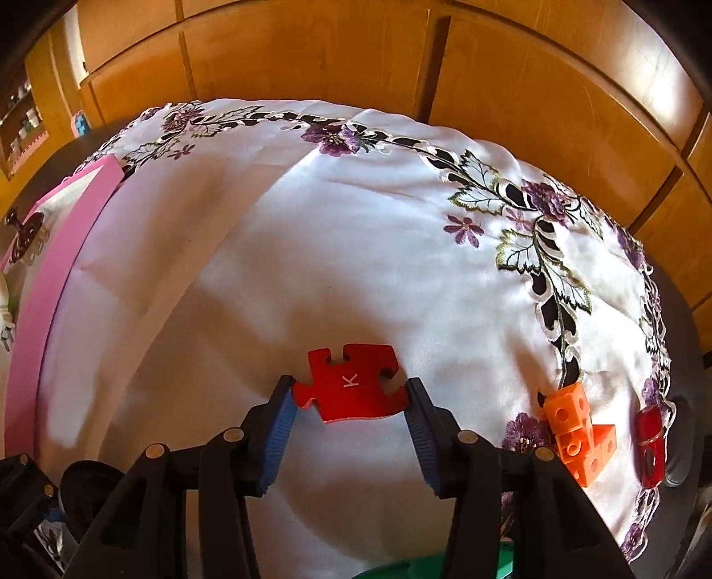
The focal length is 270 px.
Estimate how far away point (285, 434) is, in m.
0.093
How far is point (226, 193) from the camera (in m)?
0.166
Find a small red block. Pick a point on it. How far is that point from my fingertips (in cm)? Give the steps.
Where the fingertips would meet: at (352, 386), depth: about 12.9 cm
Small red block: at (347, 390), depth: about 10.6 cm
Forward = object depth - fingertip depth = 10.6 - 12.9 = -2.3 cm
Right of the fingertips: about -0.2 cm
Down from the fingertips: about -0.5 cm
Total distance = sqrt(forward^2 + right^2 + down^2) = sqrt((-2.3)^2 + (-0.2)^2 + (-0.5)^2) = 2.4 cm
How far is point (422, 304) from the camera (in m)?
0.140
